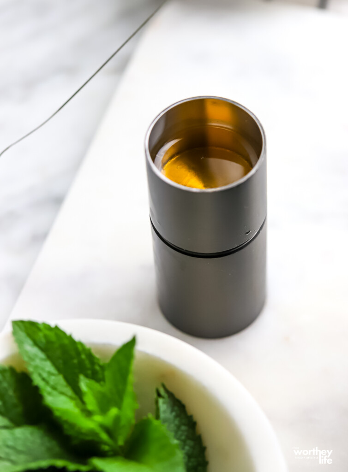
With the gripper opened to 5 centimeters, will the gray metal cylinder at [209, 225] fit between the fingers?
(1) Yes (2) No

1

